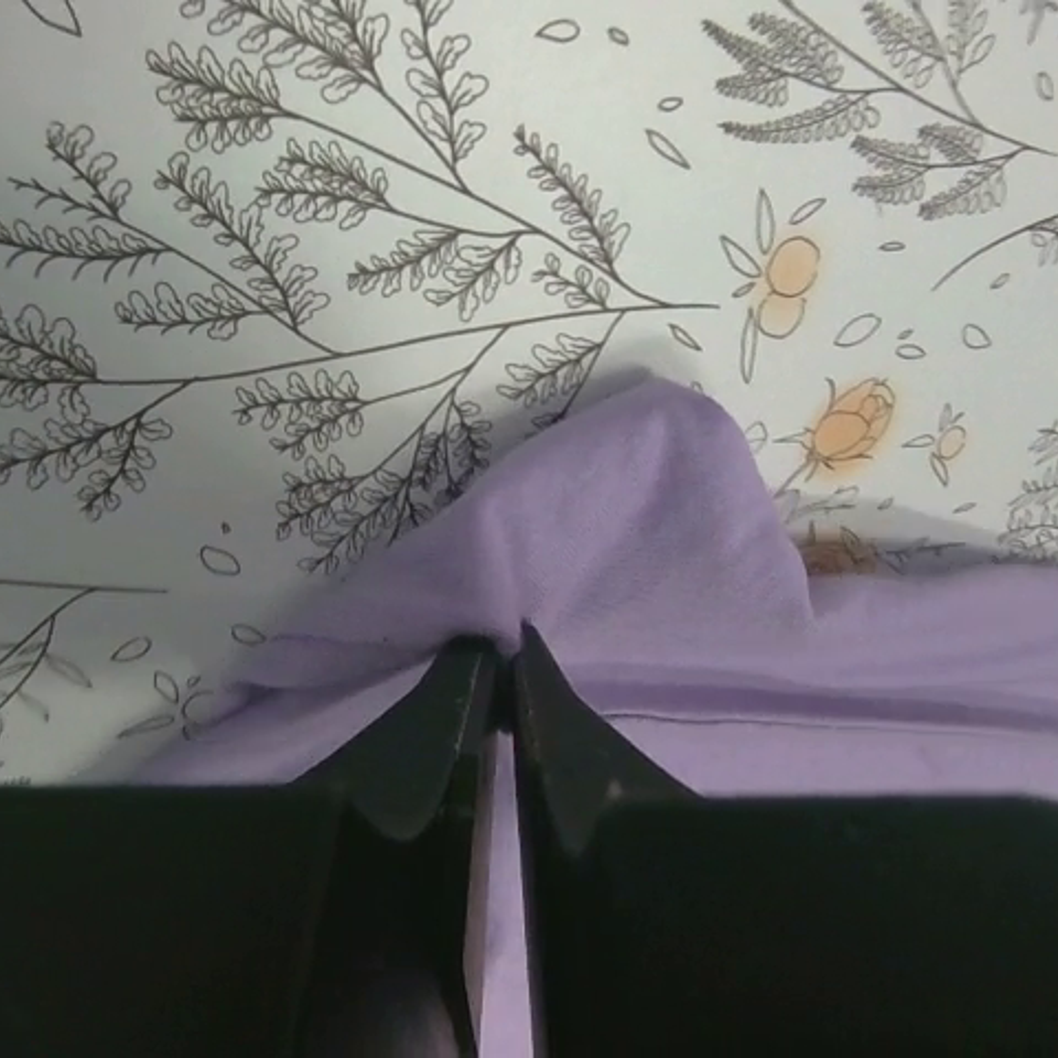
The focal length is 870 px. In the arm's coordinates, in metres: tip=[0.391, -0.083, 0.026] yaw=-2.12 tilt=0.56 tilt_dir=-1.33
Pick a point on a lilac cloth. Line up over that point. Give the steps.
Lilac cloth: pixel (624, 534)
Spot straight below the gripper: (476, 610)
Offset right in the image: about 0.024 m
Offset up in the image: about 0.016 m
Image right, in the arm's axes = (cos(yaw), sin(yaw)) = (cos(-2.12), sin(-2.12)) = (-0.522, -0.853)
Image up, in the arm's axes = (-sin(yaw), cos(yaw)) = (0.853, -0.522)
Move = offset right * image right + offset up * image up = 0.024 * (-0.522, -0.853) + 0.016 * (0.853, -0.522) = (0.001, -0.029) m
Goal = tip + move = (0.391, -0.083) + (0.001, -0.029) = (0.392, -0.112) m
Length of the move = sqrt(0.001^2 + (-0.029)^2) = 0.029 m
Lined up already (within 0.02 m)? 0.029 >= 0.02, so no
